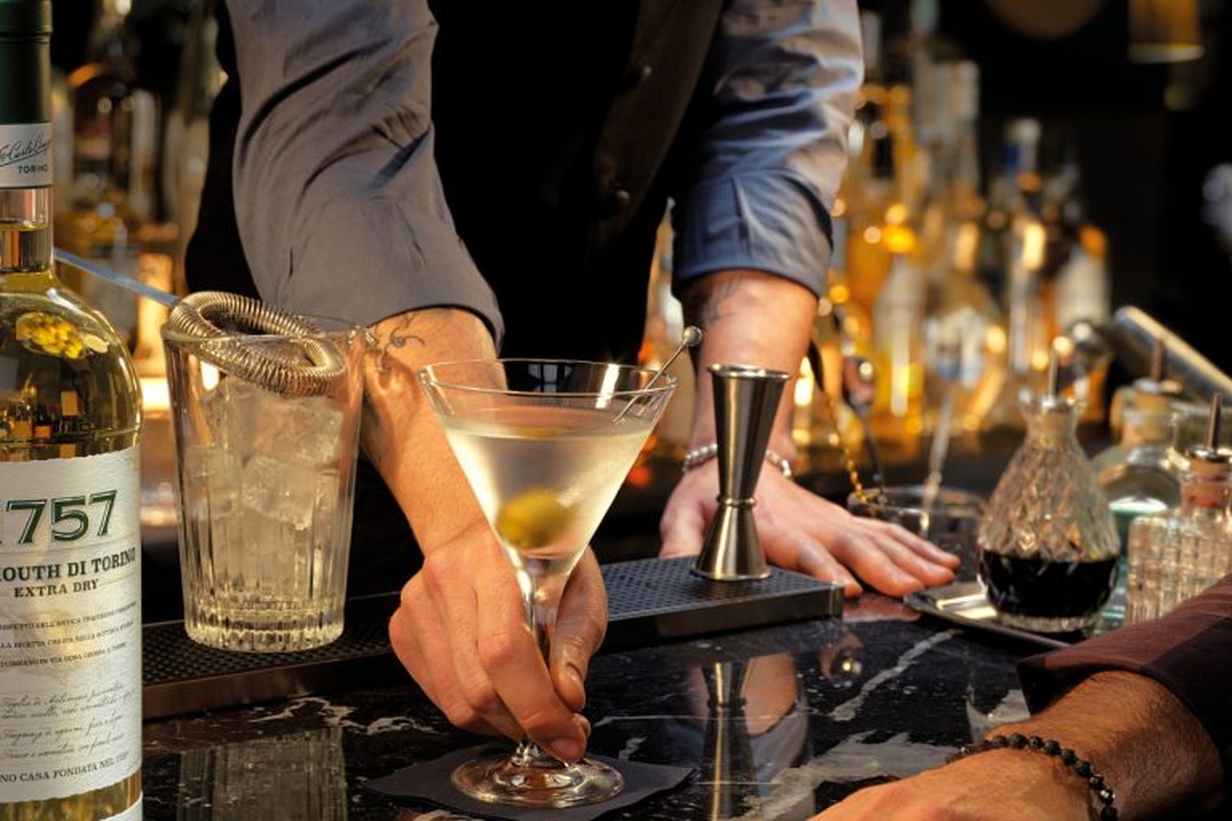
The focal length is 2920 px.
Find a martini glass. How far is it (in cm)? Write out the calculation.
Location: (543, 507)
Edges: (536, 804), (546, 359)
Size in pixels = sqrt((546 - 536)**2 + (804 - 359)**2) = 445 px
Real size ~ 17.7 cm
Distance from the camera = focal length * real size / size in pixels = 2920 * 17.7 / 445 = 116.1 cm
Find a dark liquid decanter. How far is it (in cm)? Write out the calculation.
Location: (1048, 526)
Edges: (1048, 630), (1051, 368)
Size in pixels = sqrt((1051 - 1048)**2 + (630 - 368)**2) = 262 px
Real size ~ 12.8 cm
Distance from the camera = focal length * real size / size in pixels = 2920 * 12.8 / 262 = 142.7 cm
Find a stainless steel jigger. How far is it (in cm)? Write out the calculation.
Location: (740, 469)
Edges: (727, 579), (749, 364)
Size in pixels = sqrt((749 - 727)**2 + (579 - 364)**2) = 216 px
Real size ~ 10.8 cm
Distance from the camera = focal length * real size / size in pixels = 2920 * 10.8 / 216 = 146.0 cm
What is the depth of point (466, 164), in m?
1.761
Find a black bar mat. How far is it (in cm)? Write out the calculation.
Location: (374, 663)
Edges: (143, 682), (838, 589)
Size in pixels = sqrt((838 - 143)**2 + (682 - 589)**2) = 701 px
Real size ~ 32.4 cm
Distance from the camera = focal length * real size / size in pixels = 2920 * 32.4 / 701 = 135.0 cm
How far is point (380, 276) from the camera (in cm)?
137.9
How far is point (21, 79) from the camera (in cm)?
100.4
